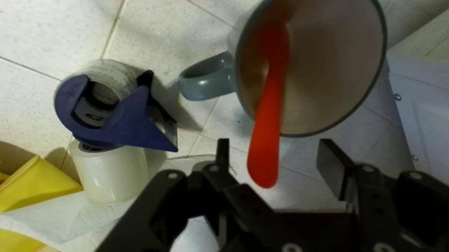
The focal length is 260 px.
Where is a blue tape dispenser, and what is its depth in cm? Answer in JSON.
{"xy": [128, 120], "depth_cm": 18.8}
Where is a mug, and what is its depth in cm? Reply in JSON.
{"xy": [337, 28], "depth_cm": 17.4}
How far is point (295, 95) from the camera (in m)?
0.202
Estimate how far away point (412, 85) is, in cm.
24.4
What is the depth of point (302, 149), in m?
0.307
